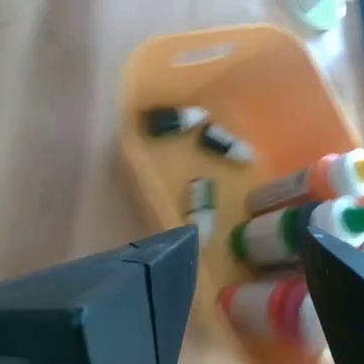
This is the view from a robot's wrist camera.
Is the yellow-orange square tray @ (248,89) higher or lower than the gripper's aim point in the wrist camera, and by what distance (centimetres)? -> up 3.4 centimeters
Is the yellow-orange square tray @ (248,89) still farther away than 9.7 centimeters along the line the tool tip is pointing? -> yes
